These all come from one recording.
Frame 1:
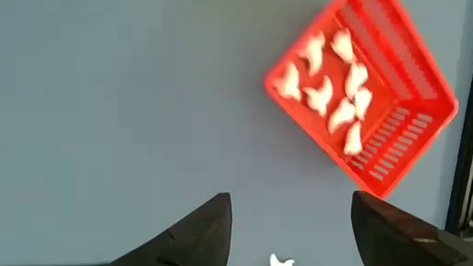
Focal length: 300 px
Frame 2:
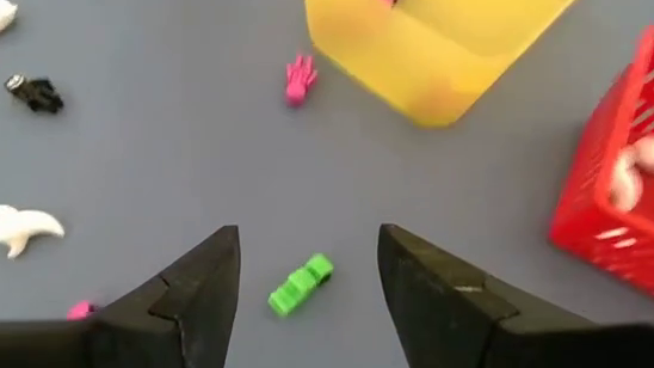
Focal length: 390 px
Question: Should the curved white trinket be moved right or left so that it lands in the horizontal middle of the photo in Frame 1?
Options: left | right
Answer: left

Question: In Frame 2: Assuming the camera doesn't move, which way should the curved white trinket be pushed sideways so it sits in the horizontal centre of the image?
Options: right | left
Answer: right

